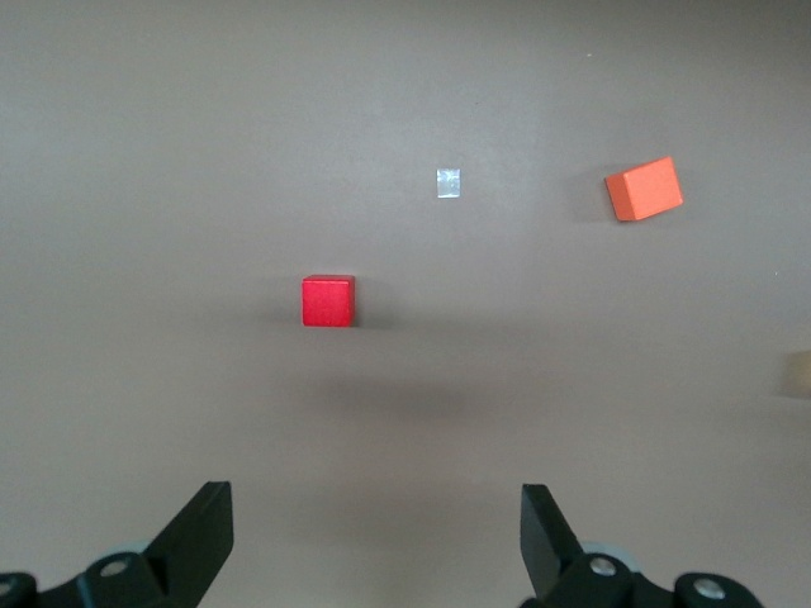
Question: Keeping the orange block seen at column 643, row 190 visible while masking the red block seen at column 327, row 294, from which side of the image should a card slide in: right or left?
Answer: Left

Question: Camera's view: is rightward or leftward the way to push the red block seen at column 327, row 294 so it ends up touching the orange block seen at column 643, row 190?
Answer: Rightward

